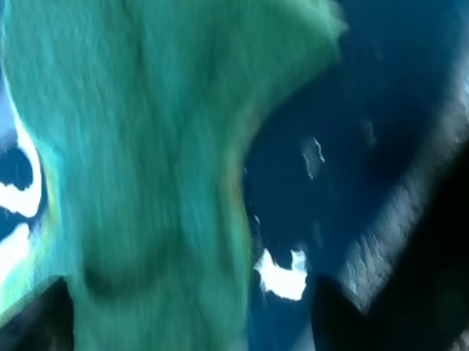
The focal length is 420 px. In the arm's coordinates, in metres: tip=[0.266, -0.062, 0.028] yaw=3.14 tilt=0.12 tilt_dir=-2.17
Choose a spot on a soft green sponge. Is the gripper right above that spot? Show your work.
Soft green sponge: at (153, 148)
Going straight down, the gripper lands at: (184, 241)
Gap right in the image ~ -0.008 m
Gap up in the image ~ 0.026 m
Image right, in the arm's axes = (cos(yaw), sin(yaw)) = (cos(3.14), sin(3.14)) = (-1.000, 0.002)
Image up, in the arm's axes = (-sin(yaw), cos(yaw)) = (-0.002, -1.000)
Move = gap right * image right + gap up * image up = -0.008 * (-1.000, 0.002) + 0.026 * (-0.002, -1.000) = (0.008, -0.026) m
New position = tip + move = (0.266, -0.062) + (0.008, -0.026) = (0.274, -0.088) m
Length of the move = sqrt(0.008**2 + (-0.026)**2) = 0.027 m
Lined up (within 0.02 m)? 0.027 >= 0.02, so no
